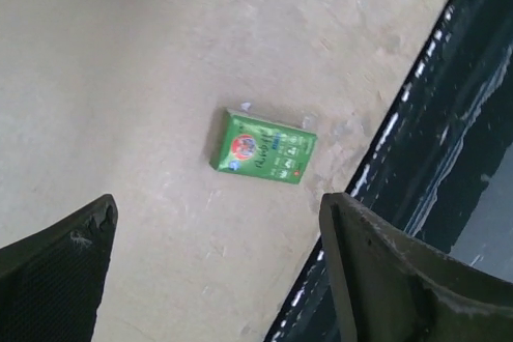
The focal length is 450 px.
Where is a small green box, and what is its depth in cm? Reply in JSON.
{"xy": [266, 149], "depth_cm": 26.3}
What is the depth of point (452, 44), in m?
0.310
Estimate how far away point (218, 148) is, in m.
0.260
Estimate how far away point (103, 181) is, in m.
0.254
